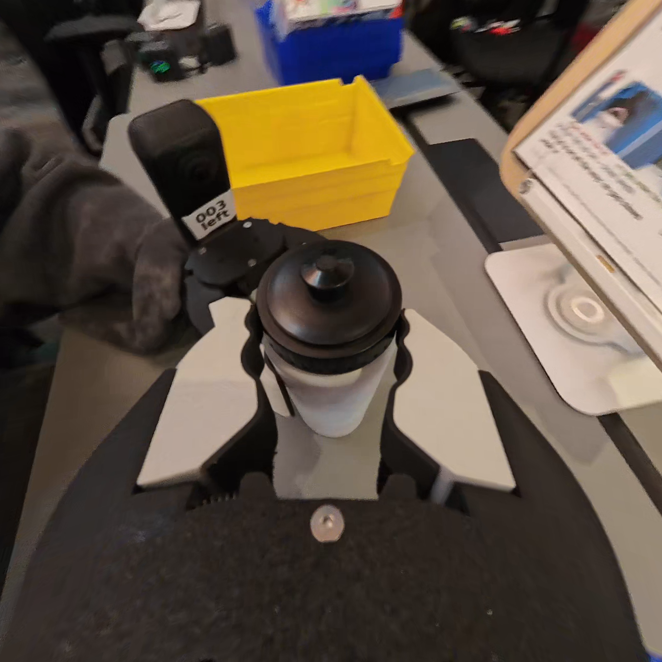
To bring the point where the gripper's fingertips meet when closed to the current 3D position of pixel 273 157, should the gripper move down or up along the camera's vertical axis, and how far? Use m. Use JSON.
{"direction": "up", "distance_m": 0.296}

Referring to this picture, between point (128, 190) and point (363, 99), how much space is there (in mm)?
365

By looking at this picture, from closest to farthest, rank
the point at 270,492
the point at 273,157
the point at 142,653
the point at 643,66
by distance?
the point at 142,653
the point at 270,492
the point at 643,66
the point at 273,157

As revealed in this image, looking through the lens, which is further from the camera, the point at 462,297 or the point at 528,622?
the point at 462,297

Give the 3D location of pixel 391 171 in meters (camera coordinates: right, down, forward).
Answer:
(0.077, -0.204, 0.354)

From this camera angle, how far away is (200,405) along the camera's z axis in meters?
0.07

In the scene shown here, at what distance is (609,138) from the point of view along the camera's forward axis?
227 mm

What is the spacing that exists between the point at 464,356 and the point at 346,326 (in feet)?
0.14

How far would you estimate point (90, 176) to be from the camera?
13.31 inches

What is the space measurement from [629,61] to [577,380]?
0.28 meters

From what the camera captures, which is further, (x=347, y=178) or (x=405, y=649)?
(x=347, y=178)

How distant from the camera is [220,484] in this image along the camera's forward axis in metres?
0.06

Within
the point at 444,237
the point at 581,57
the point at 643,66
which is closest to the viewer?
the point at 643,66

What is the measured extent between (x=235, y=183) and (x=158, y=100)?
38.8 cm

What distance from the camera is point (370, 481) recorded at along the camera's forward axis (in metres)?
0.27

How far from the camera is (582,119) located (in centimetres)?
24.2

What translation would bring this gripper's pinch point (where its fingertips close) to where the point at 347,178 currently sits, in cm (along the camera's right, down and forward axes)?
(2.1, -18.0, 20.4)

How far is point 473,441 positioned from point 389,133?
433 millimetres

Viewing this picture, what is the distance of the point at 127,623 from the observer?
0.126ft

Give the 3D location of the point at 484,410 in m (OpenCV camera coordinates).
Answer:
(0.042, 0.022, 0.075)

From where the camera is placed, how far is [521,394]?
1.004 feet

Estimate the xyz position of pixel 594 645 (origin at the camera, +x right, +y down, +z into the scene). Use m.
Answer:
(0.037, 0.044, 0.039)

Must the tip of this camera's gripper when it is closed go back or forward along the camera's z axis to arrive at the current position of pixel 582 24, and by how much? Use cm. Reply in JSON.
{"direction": "forward", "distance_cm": 161.4}

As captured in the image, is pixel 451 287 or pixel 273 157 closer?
pixel 451 287

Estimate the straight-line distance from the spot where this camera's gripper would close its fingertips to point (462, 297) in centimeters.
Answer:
28.5

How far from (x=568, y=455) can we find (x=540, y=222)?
231mm

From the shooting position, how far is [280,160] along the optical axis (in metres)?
0.50
